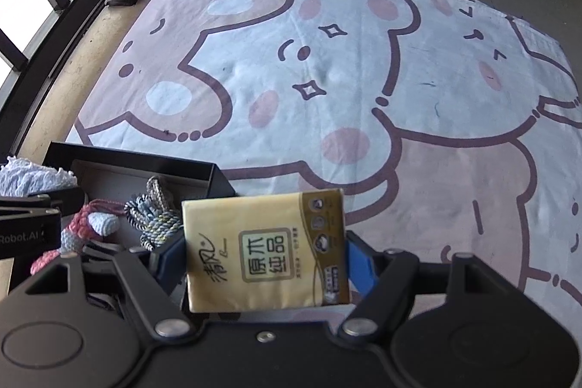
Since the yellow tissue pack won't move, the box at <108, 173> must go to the right in the image to meet it.
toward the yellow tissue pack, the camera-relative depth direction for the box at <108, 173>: closer
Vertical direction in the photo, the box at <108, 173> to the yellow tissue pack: down.
